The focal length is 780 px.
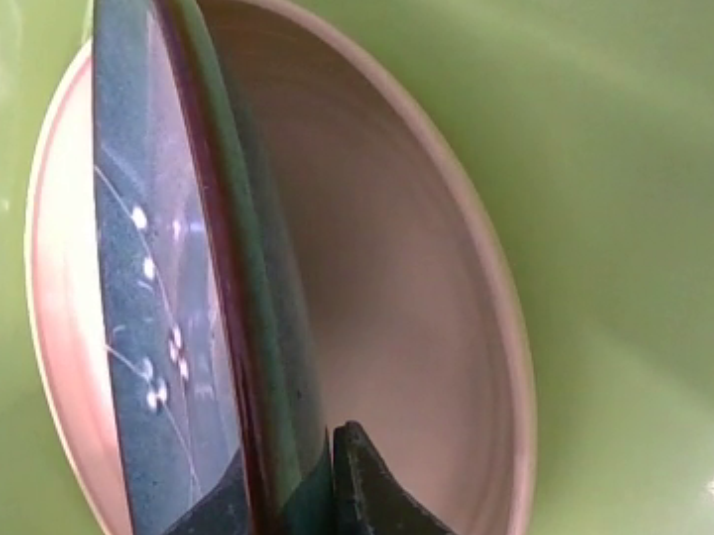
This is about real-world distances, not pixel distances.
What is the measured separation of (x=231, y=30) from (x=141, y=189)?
0.196ft

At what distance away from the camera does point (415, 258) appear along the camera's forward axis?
0.574ft

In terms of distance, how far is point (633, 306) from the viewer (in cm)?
16.0

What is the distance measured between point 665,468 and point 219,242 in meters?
0.12

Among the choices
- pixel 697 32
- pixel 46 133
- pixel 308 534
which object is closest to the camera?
pixel 308 534

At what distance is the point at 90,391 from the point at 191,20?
7.62 inches

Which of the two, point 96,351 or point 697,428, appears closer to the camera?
point 697,428

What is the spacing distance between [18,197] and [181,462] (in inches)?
4.18

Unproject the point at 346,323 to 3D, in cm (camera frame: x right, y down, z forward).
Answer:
(-0.3, 1.4, 19.0)

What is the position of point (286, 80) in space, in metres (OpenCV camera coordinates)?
(-0.017, -0.044, 0.189)

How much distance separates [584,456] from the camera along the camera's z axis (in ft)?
0.57

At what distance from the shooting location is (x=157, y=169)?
0.22 metres

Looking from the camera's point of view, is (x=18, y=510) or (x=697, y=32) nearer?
(x=697, y=32)

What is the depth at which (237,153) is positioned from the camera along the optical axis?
9.9 cm

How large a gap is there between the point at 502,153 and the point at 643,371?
55mm

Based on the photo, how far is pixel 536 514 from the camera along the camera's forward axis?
0.18m

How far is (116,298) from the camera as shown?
0.815 feet

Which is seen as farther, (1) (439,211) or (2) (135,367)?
(2) (135,367)

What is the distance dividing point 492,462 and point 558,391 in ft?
0.07

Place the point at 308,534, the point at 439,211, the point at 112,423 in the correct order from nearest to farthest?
the point at 308,534, the point at 439,211, the point at 112,423

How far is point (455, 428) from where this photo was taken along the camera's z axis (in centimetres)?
16.9

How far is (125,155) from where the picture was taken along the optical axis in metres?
0.23

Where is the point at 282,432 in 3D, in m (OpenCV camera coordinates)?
(-0.009, 0.020, 0.092)
